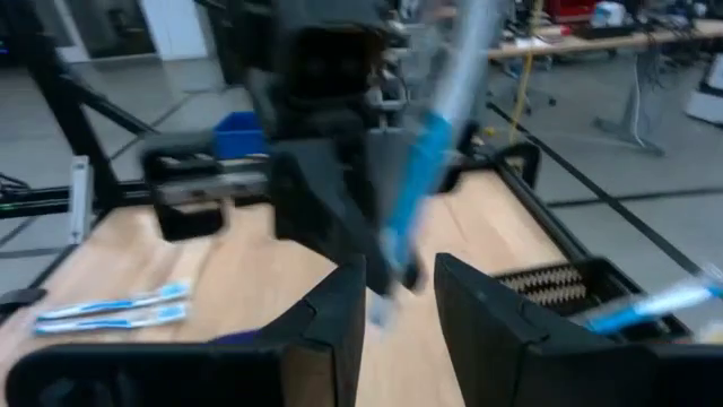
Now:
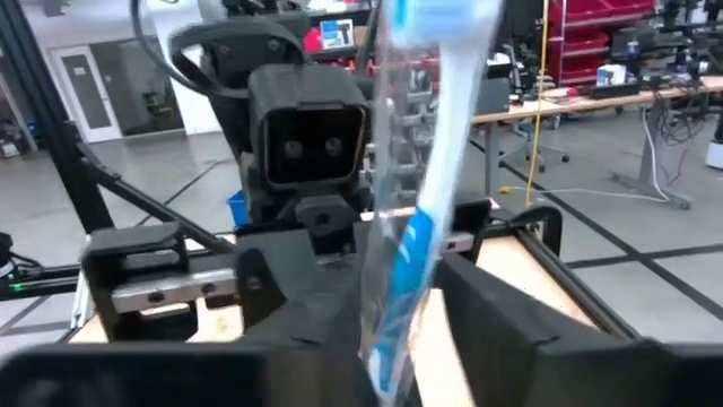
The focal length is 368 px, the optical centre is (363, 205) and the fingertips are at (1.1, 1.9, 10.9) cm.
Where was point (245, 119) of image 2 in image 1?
[261, 38]
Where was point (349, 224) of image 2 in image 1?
[358, 138]
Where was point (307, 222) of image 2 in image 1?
[326, 134]
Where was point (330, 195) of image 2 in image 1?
[345, 110]
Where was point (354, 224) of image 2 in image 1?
[363, 137]
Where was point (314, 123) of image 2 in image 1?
[333, 43]
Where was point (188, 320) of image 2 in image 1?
[215, 217]
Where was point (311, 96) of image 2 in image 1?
[333, 16]
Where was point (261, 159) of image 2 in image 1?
[285, 76]
